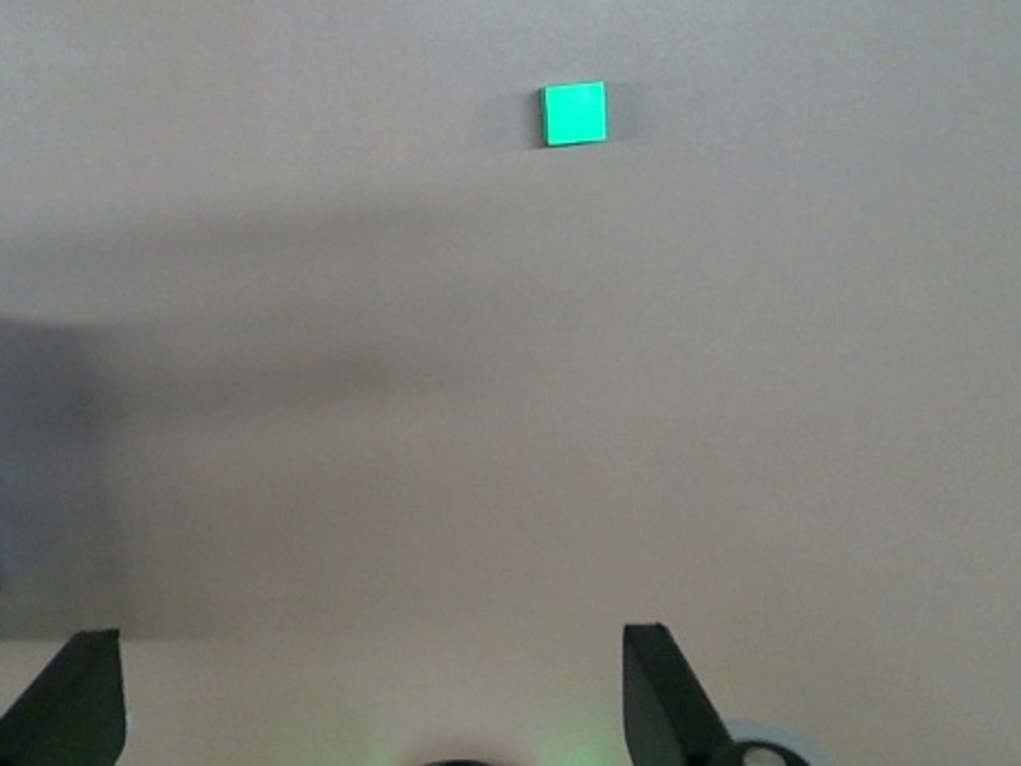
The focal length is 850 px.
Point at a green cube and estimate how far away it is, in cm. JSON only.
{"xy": [573, 108], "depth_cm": 51.9}
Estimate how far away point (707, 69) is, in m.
0.537
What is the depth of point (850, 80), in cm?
53.4
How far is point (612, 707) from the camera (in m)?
0.677
